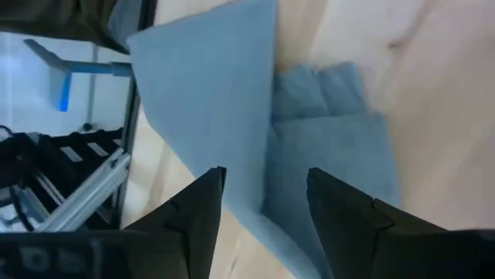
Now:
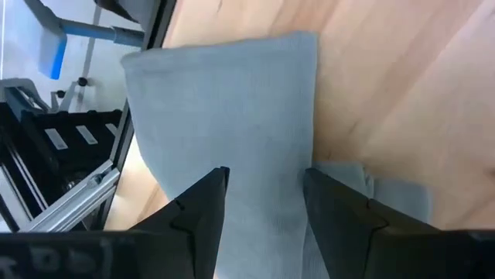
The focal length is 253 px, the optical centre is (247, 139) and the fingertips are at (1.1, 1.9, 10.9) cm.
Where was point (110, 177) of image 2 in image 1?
[121, 161]
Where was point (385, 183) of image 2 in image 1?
[328, 73]
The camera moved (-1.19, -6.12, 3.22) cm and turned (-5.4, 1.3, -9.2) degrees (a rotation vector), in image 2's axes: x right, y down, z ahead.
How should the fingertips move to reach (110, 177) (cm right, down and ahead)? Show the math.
In image 1: (121, 161)
Lens distortion: small
With the camera's turn undone = (121, 161) rotated by (5.4, -1.3, 9.2) degrees = (114, 116)
Shift in y = 116 - 177 = -61 px
Pixels from centre = 116 - 139 = -23 px
Depth = (focal length * move down - pixels from centre * move ahead) / shift = (253 * (-6.12) - (-23) * 3.22) / (-61) = (-1548.36 - (-74.06)) / (-61) = -1474.3 / (-61) = 24.2 cm
Right of the camera = (x - centre x) * depth / focal length = (110 - 247) * 24.2 / 253 = -13.1 cm
Down from the camera = (y - centre y) * depth / focal length = (177 - 139) * 24.2 / 253 = 3.6 cm
From the fingertips = (right, down, depth) - fingertips = (-13.1, 3.6, 24.2) - (1.1, 1.9, 10.9) = (-14.2, 1.7, 13.3) cm
Is that point where the fingertips would close? no
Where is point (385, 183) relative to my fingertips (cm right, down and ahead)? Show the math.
In image 1: (328, 73)
Lens distortion: small
With the camera's turn undone = (328, 73) rotated by (5.4, -1.3, 9.2) degrees = (335, 61)
Shift in y = 61 - 183 = -122 px
Pixels from centre = 61 - 139 = -78 px
Depth = (focal length * move down - pixels from centre * move ahead) / shift = (253 * (-6.12) - (-78) * 3.22) / (-122) = (-1548.36 - (-251.16)) / (-122) = -1297.2 / (-122) = 10.6 cm
Right of the camera = (x - centre x) * depth / focal length = (385 - 247) * 10.6 / 253 = 5.8 cm
Down from the camera = (y - centre y) * depth / focal length = (183 - 139) * 10.6 / 253 = 1.8 cm
From the fingertips = (right, down, depth) - fingertips = (5.8, 1.8, 10.6) - (1.1, 1.9, 10.9) = (4.7, -0.1, -0.3) cm
Is that point where the fingertips would close? maybe
